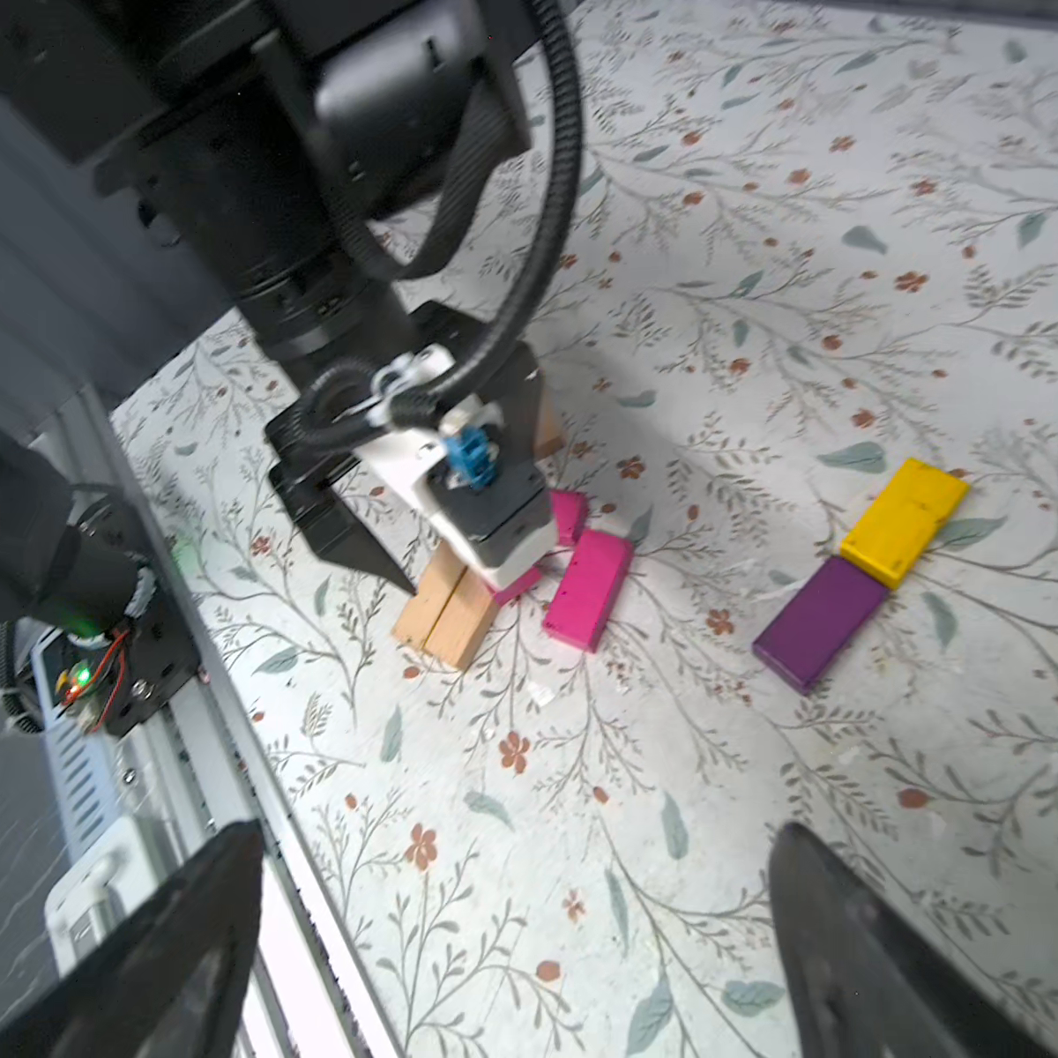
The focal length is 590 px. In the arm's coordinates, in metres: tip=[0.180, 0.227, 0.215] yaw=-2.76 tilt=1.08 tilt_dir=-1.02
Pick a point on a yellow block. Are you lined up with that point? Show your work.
Yellow block: pixel (883, 545)
Where the gripper would land, going straight down: (662, 917)
Offset right in the picture: about 0.124 m
Offset up in the picture: about 0.141 m
Picture right, in the arm's axes = (cos(yaw), sin(yaw)) = (cos(-2.76), sin(-2.76)) = (-0.928, -0.372)
Picture up, in the arm's axes = (-sin(yaw), cos(yaw)) = (0.372, -0.928)
Move = offset right * picture right + offset up * picture up = 0.124 * (-0.928, -0.372) + 0.141 * (0.372, -0.928) = (-0.063, -0.177) m
Target = tip + move = (0.180, 0.227) + (-0.063, -0.177) = (0.117, 0.050) m
Distance to move = sqrt((-0.063)^2 + (-0.177)^2) = 0.188 m
Lined up (within 0.02 m)? 0.188 >= 0.02, so no
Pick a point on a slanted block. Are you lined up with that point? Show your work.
Slanted block: pixel (584, 600)
Where the gripper would land, going straight down: (662, 917)
Offset right in the picture: about -0.024 m
Offset up in the picture: about 0.134 m
Picture right, in the arm's axes = (cos(yaw), sin(yaw)) = (cos(-2.76), sin(-2.76)) = (-0.928, -0.372)
Picture up, in the arm's axes = (-sin(yaw), cos(yaw)) = (0.372, -0.928)
Move = offset right * picture right + offset up * picture up = -0.024 * (-0.928, -0.372) + 0.134 * (0.372, -0.928) = (0.072, -0.115) m
Target = tip + move = (0.180, 0.227) + (0.072, -0.115) = (0.252, 0.112) m
Distance to move = sqrt(0.072^2 + (-0.115)^2) = 0.136 m
Lined up (within 0.02 m)? 0.136 >= 0.02, so no
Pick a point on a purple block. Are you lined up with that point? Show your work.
Purple block: pixel (837, 600)
Where the gripper would land, going straight down: (662, 917)
Offset right in the picture: about 0.098 m
Offset up in the picture: about 0.118 m
Picture right, in the arm's axes = (cos(yaw), sin(yaw)) = (cos(-2.76), sin(-2.76)) = (-0.928, -0.372)
Picture up, in the arm's axes = (-sin(yaw), cos(yaw)) = (0.372, -0.928)
Move = offset right * picture right + offset up * picture up = 0.098 * (-0.928, -0.372) + 0.118 * (0.372, -0.928) = (-0.047, -0.146) m
Target = tip + move = (0.180, 0.227) + (-0.047, -0.146) = (0.133, 0.081) m
Distance to move = sqrt((-0.047)^2 + (-0.146)^2) = 0.153 m
Lined up (within 0.02 m)? 0.153 >= 0.02, so no
